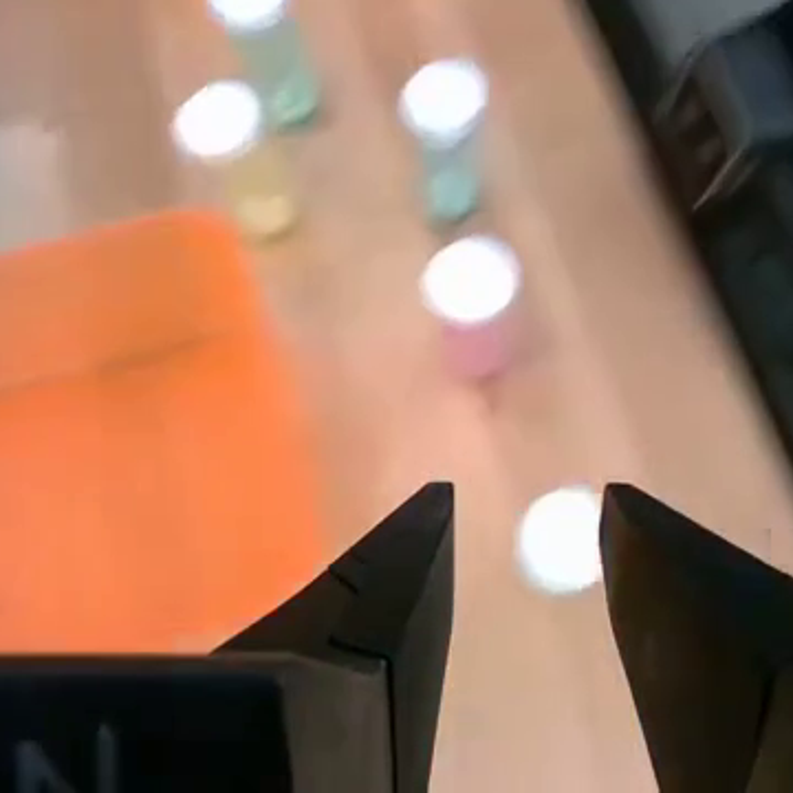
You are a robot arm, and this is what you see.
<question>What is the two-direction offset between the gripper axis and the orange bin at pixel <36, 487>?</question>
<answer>left by 16.8 centimetres and down by 6.4 centimetres</answer>
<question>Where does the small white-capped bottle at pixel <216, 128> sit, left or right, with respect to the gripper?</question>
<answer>left</answer>
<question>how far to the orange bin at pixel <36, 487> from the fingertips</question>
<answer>22.8 centimetres</answer>
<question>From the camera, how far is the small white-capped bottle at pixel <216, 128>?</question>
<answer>23.4 centimetres</answer>
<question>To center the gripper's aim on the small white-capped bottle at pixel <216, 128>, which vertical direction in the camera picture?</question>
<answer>up</answer>
